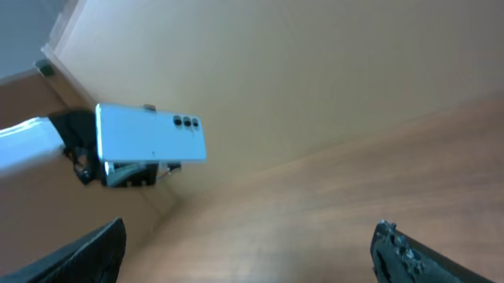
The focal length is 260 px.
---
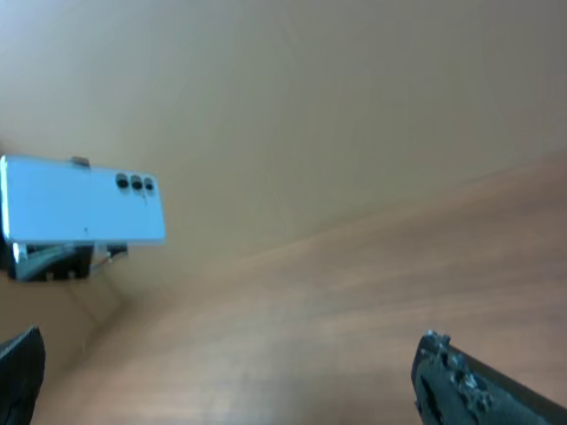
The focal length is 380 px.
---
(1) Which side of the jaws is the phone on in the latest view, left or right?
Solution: Left.
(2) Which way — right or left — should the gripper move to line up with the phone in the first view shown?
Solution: Left.
